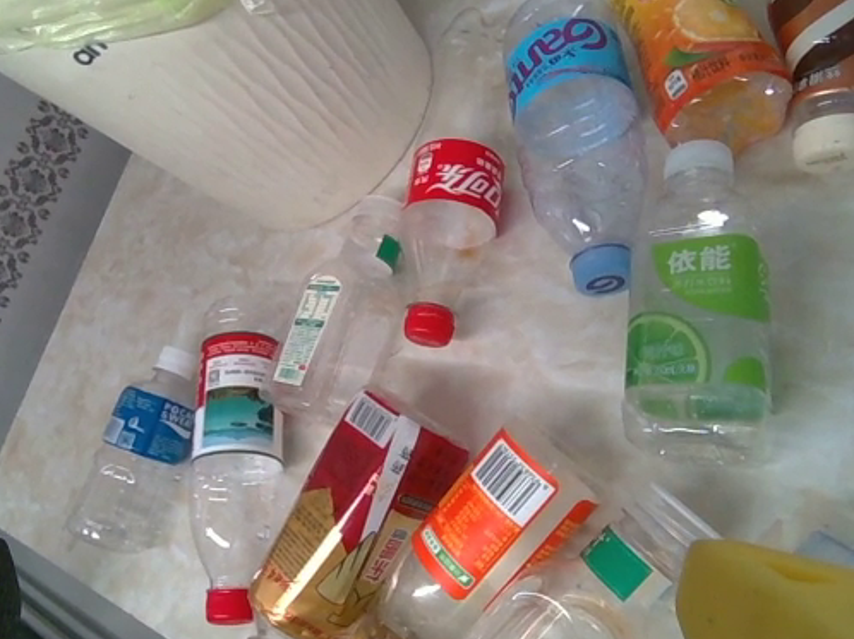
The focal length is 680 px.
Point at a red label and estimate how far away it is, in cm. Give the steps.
Pixel: (458, 170)
Edges: (413, 166), (502, 187)
Apparent size = sqrt((502 - 413)**2 + (187 - 166)**2) = 91 px
Physical size ~ 5.7 cm
Distance = focal length * physical size / apparent size = 680 * 5.7 / 91 = 42.6 cm
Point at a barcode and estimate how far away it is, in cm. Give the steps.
Pixel: (505, 475)
Edges: (483, 458), (539, 509)
Apparent size = sqrt((539 - 483)**2 + (509 - 458)**2) = 76 px
Physical size ~ 3.4 cm
Distance = focal length * physical size / apparent size = 680 * 3.4 / 76 = 30.4 cm
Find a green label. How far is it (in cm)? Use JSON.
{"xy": [717, 273], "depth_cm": 29.8}
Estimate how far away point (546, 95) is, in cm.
38.3
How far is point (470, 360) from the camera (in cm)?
42.5
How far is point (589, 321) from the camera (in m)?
0.387
